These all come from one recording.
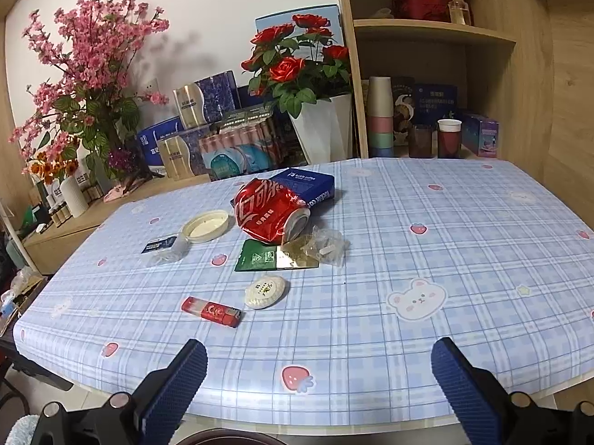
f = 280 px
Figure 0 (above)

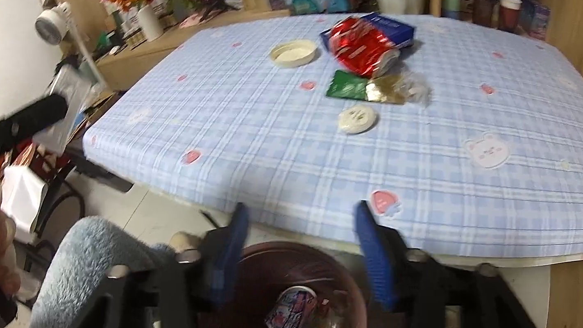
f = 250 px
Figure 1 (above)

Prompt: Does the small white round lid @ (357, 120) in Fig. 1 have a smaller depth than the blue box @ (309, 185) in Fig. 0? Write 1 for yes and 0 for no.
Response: 1

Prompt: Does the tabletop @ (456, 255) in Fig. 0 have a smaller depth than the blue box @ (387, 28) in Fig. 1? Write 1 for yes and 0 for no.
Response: 1

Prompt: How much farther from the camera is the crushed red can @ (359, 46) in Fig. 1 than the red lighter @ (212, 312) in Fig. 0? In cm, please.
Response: 6.1 cm

